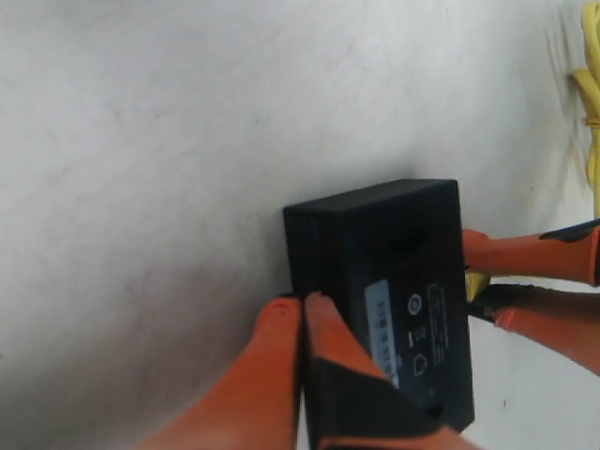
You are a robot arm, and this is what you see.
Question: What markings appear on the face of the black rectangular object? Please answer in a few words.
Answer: A barcode and small printed symbols

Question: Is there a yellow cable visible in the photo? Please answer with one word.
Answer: Yes

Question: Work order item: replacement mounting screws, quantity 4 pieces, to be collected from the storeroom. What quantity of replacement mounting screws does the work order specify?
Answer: The work order specifies 4 pieces.

Question: Where along the depth axis is the box located at 385,253, counting from the camera, in inches? Roughly is fine. Digits only.
Answer: 5

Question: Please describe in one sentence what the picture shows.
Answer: The picture shows a black rectangular object with a printed label on a pale surface, with orange and black gripper fingers in the foreground, other orange and black items to the right, and a yellow cable at the upper right.

Question: How much farther into the scene does the point at 487,380 lie than the point at 127,226, in inches? Roughly is fine. Digits only.
Answer: 5

Question: How far away does the point at 436,282 sit from the point where this was shot, in inches? Roughly is fine. Digits only.
Answer: 5

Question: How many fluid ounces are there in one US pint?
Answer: There are 16 US fluid ounces in one US pint.

